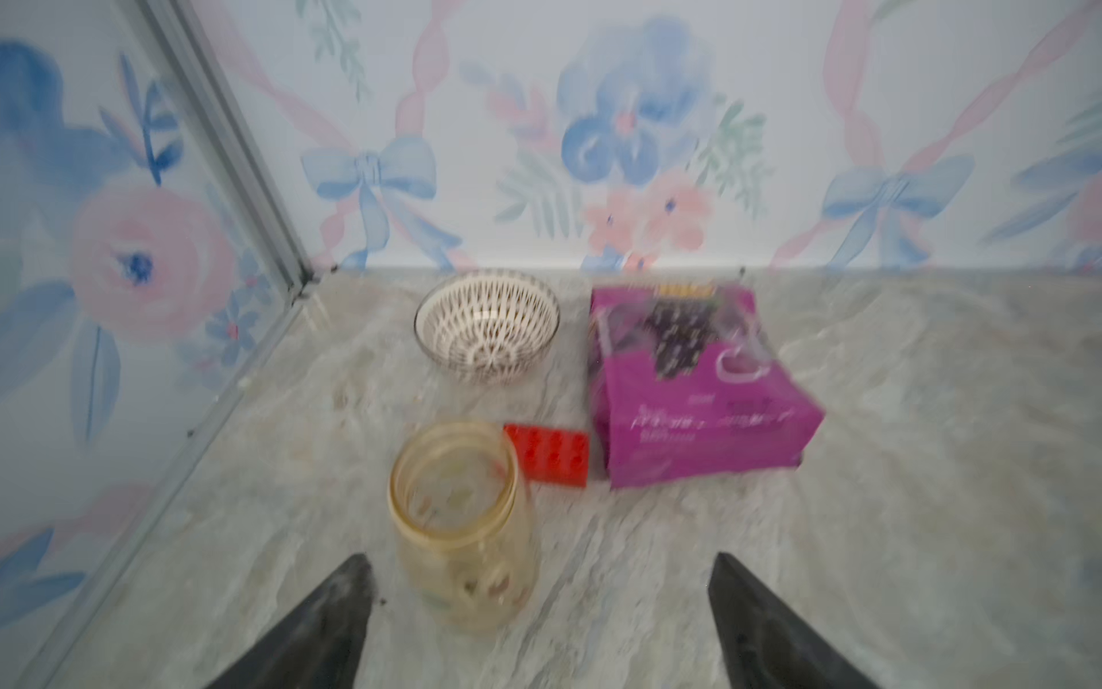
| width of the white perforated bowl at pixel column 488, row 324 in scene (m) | 0.12 |
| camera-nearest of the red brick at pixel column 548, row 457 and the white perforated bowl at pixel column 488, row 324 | red brick |
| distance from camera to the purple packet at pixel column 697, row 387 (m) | 0.24 |
